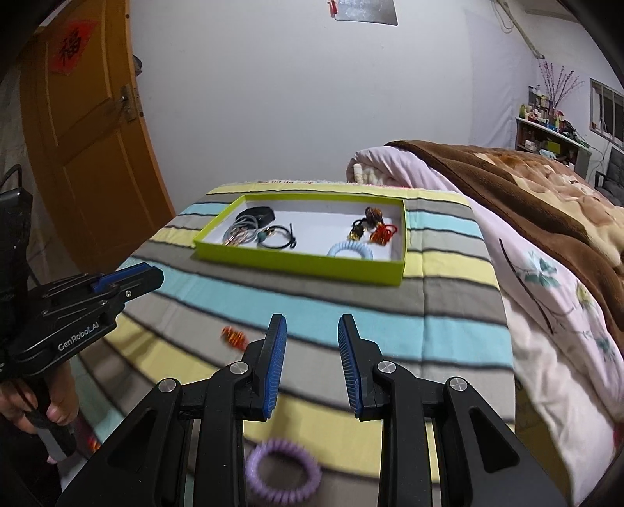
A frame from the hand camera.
Question: What's the range from the camera to the spot at pixel (134, 139)?
1) 407.6 cm
2) 230.9 cm
3) 74.1 cm
4) 130.8 cm
Answer: 3

Question: Could you estimate how far the spot at pixel (167, 313) is from the camera?
1) 12.0 cm
2) 25.2 cm
Answer: 2

Question: i need the depth for the spot at pixel (145, 348)
1) 32.4 cm
2) 49.2 cm
3) 21.3 cm
Answer: 3

Question: Find the real distance, not the image one, between the spot at pixel (415, 273) and the spot at pixel (167, 313).
1) 30.0 cm
2) 15.9 cm
Answer: 1

Question: What's the distance to the spot at pixel (392, 139) from the camera position?
1) 226.1 cm
2) 129.8 cm
Answer: 2

Question: Distance from camera: which is greater, the spot at pixel (366, 358) or the spot at pixel (289, 345)?
1) the spot at pixel (289, 345)
2) the spot at pixel (366, 358)
Answer: 1

